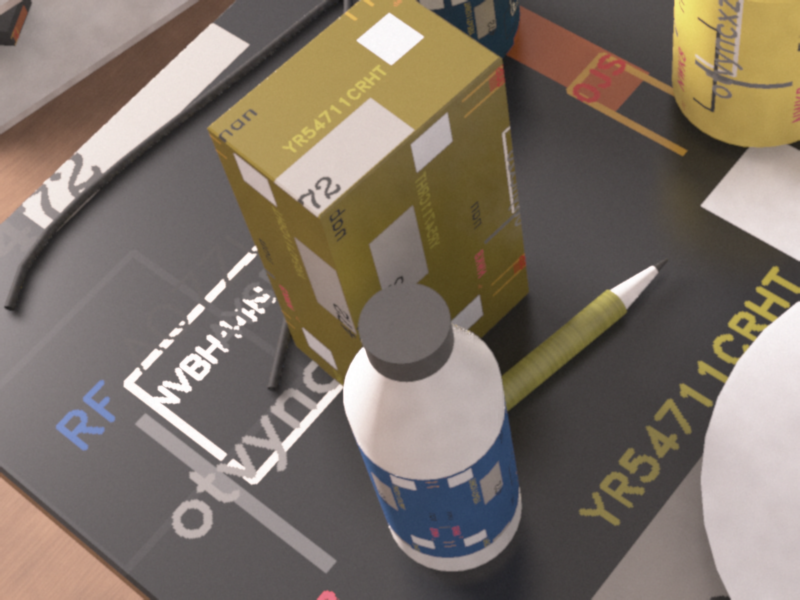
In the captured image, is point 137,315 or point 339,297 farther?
point 137,315

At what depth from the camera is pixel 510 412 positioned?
2.032 ft

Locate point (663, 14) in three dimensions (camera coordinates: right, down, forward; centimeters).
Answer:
(13.1, -14.2, 71.9)

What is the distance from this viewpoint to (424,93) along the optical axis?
507 mm

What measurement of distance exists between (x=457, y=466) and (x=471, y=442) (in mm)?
13

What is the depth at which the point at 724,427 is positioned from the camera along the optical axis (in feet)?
1.918

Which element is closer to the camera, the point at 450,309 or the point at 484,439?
the point at 484,439

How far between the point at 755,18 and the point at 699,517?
0.670ft

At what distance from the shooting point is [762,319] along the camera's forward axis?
0.626 m

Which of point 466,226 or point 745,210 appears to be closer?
point 466,226

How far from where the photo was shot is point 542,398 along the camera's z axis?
2.037 feet

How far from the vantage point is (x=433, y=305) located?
472 mm

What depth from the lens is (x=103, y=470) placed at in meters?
0.632

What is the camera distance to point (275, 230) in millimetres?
540

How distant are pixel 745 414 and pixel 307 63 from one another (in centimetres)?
22.8

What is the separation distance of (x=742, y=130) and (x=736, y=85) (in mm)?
31

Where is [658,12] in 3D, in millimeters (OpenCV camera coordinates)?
(128, -143, 720)
